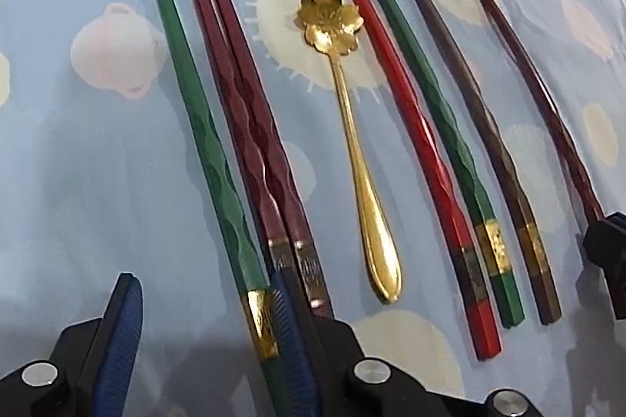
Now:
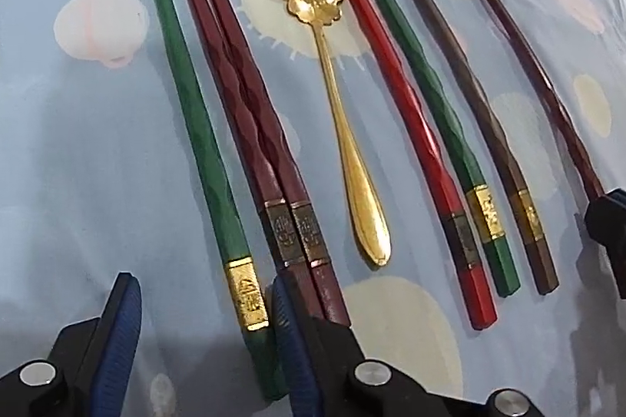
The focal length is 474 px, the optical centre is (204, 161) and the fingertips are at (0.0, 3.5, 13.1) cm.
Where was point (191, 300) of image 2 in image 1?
[205, 331]
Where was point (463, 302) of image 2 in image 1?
[470, 336]
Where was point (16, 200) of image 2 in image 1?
[33, 234]
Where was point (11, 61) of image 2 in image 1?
[26, 87]
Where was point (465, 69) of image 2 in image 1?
[478, 100]
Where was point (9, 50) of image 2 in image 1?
[23, 75]
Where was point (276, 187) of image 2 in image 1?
[280, 226]
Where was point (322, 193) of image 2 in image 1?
[336, 232]
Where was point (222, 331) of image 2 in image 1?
[237, 361]
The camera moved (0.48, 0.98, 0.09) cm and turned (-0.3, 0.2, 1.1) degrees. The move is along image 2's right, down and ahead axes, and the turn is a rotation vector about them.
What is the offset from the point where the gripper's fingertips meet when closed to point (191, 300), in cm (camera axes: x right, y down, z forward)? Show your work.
Same point in image 1: (205, 331)
Lens distortion: too large to triangulate
Depth: about 12.6 cm
Right of the camera = (x - centre x) * depth / focal length = (191 - 204) * 12.6 / 474 = -0.3 cm
Down from the camera = (y - centre y) * depth / focal length = (300 - 161) * 12.6 / 474 = 3.7 cm
Offset = (right, down, depth) - fingertips = (-0.3, 3.7, 12.6) - (0.0, 3.5, 13.1) = (-0.3, 0.2, -0.5) cm
Would closing now pinch that exact spot? yes
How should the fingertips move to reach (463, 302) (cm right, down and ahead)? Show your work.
Same point in image 1: (470, 336)
Lens distortion: too large to triangulate
Depth: about 13.3 cm
Right of the camera: about 8.4 cm
Down from the camera: about 4.6 cm
Offset = (right, down, depth) - fingertips = (8.4, 4.6, 13.3) - (0.0, 3.5, 13.1) = (8.4, 1.1, 0.2) cm
Would closing now pinch that exact spot? no
